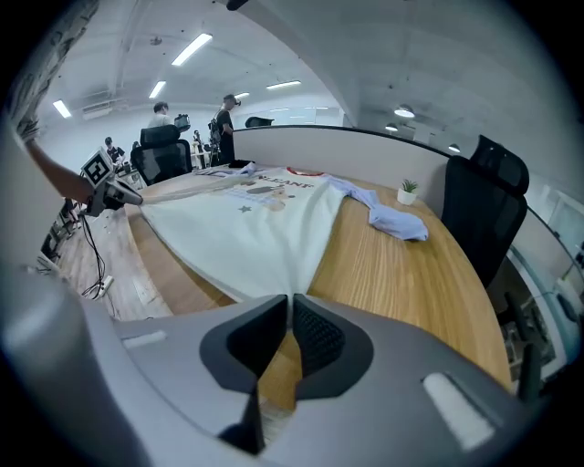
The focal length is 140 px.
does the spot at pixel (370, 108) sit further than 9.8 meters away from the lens no
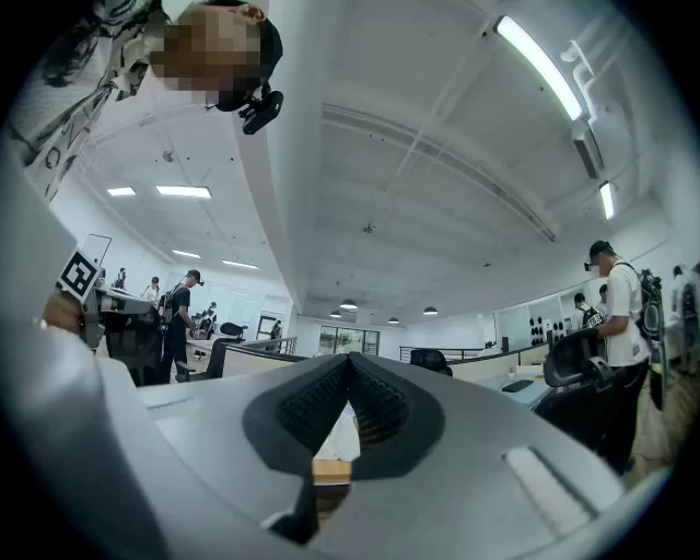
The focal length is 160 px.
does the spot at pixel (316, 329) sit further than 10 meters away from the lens no
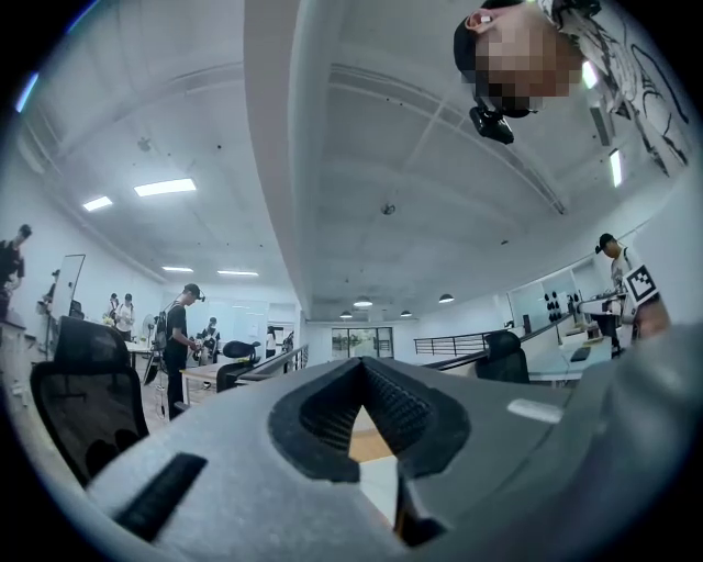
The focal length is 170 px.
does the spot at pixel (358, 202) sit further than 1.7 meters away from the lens yes
